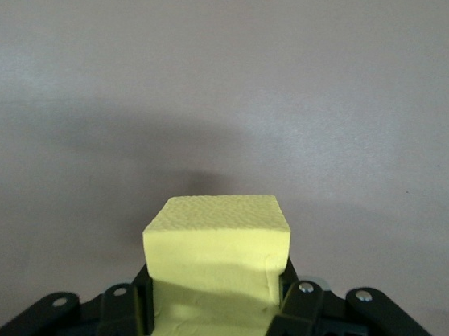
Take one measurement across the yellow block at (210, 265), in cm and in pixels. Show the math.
Physical size ≈ 5.4 cm
Edge pixels: (147, 265), (285, 265)
Size in the image = 285 - 147 = 138 px
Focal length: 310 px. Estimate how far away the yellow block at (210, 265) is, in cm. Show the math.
Depth = focal length · physical size / size in the image = 310 · 5.4 / 138 = 12.1 cm
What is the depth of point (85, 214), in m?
0.28
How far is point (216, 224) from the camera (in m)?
0.13
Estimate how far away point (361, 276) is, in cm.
27.7
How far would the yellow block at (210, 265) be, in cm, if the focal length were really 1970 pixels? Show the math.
Depth = focal length · physical size / size in the image = 1970 · 5.4 / 138 = 77.1 cm
